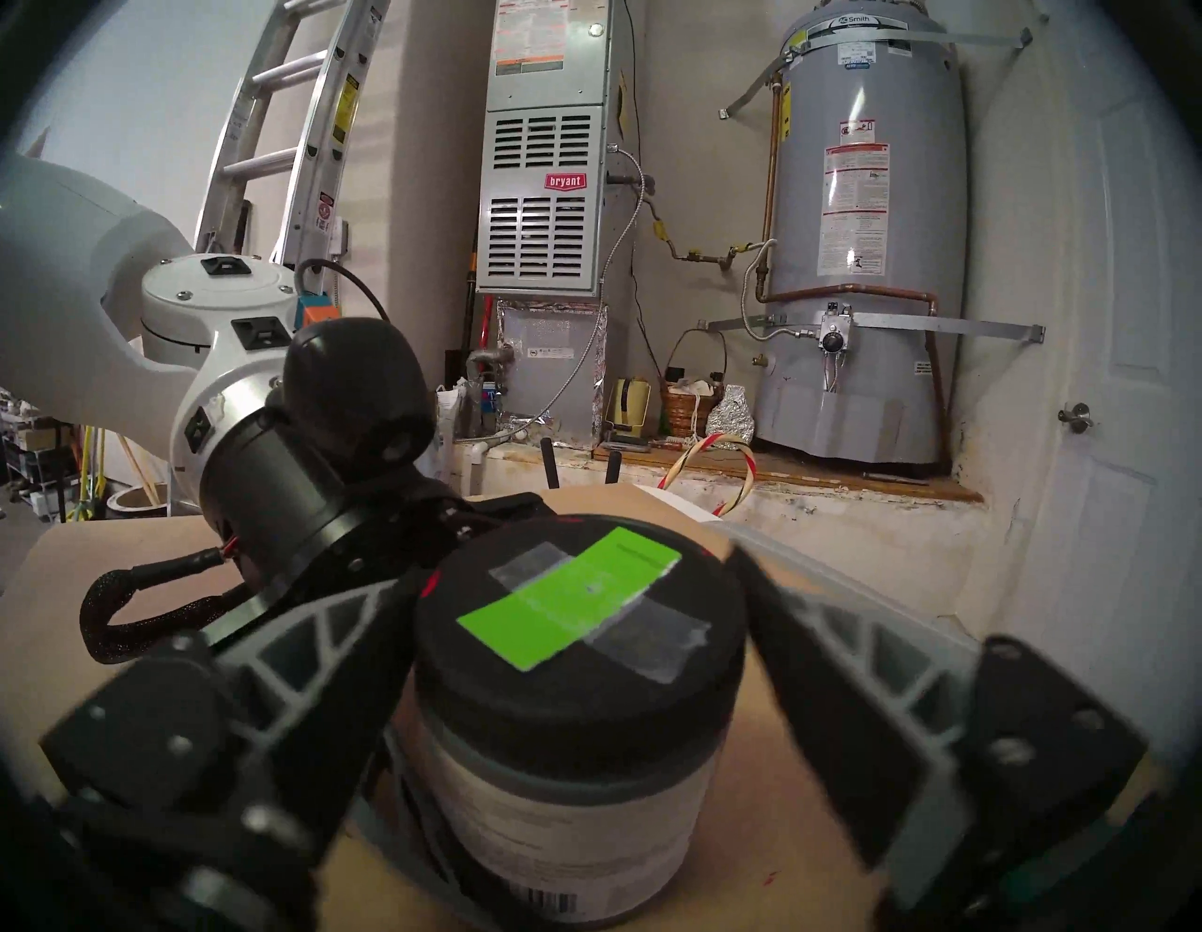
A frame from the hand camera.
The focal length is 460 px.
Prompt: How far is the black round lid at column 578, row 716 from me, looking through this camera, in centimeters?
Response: around 7.2cm

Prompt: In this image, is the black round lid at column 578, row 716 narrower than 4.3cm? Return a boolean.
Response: false

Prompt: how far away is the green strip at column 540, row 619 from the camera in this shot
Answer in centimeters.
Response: around 8.8cm

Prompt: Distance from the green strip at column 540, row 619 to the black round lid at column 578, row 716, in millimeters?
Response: around 21mm

